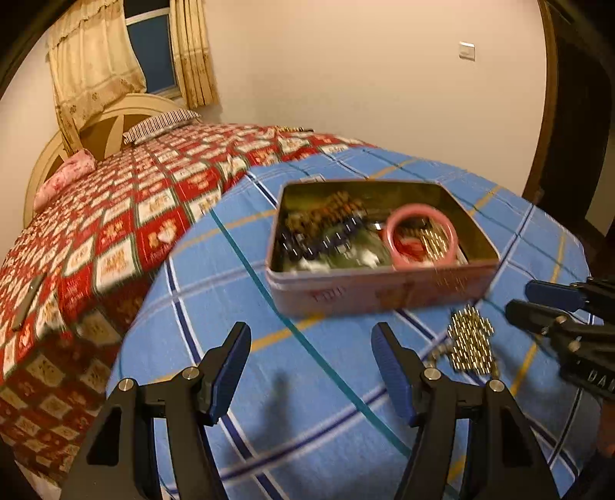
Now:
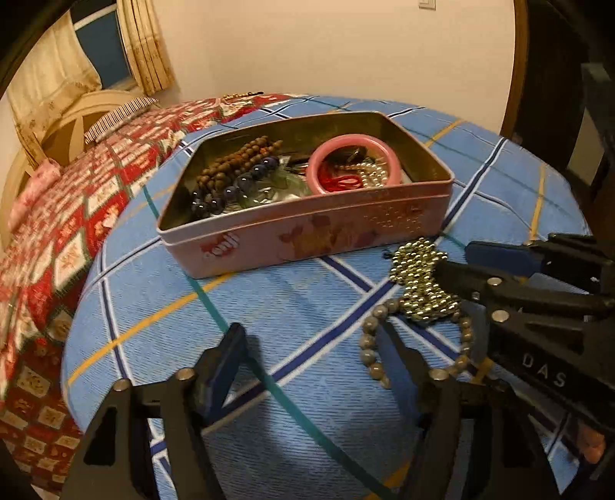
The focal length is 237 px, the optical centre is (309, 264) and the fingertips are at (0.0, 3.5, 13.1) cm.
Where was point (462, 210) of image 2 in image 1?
[498, 277]
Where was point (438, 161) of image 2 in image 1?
[489, 243]
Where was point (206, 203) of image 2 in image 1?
[299, 248]
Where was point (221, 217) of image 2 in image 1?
[332, 271]
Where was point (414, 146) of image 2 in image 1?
[468, 222]
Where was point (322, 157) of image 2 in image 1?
[396, 223]
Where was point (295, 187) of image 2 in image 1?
[374, 246]
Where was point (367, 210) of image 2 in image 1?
[438, 279]
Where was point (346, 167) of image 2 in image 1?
[411, 232]
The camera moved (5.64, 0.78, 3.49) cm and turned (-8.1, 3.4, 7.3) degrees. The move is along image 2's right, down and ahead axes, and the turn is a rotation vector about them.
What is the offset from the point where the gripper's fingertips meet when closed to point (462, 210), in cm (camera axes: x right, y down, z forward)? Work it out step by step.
In image 1: (498, 277)
Lens distortion: too large to triangulate
Estimated depth ≈ 16.9 cm
Right of the camera ≈ 13.1 cm
Down from the camera ≈ -4.7 cm
Offset = (right, down, depth) - fingertips = (13.1, -4.7, 16.9) - (0.0, 3.5, 13.1) = (13.1, -8.2, 3.8) cm
Between the fingers? no
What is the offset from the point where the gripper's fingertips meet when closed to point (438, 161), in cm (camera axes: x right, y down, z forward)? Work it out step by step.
In image 1: (489, 243)
Lens distortion: too large to triangulate
Estimated depth ≈ 13.8 cm
Right of the camera ≈ 9.1 cm
Down from the camera ≈ -7.3 cm
Offset = (right, down, depth) - fingertips = (9.1, -7.3, 13.8) - (0.0, 3.5, 13.1) = (9.1, -10.8, 0.7) cm
Between the fingers? no
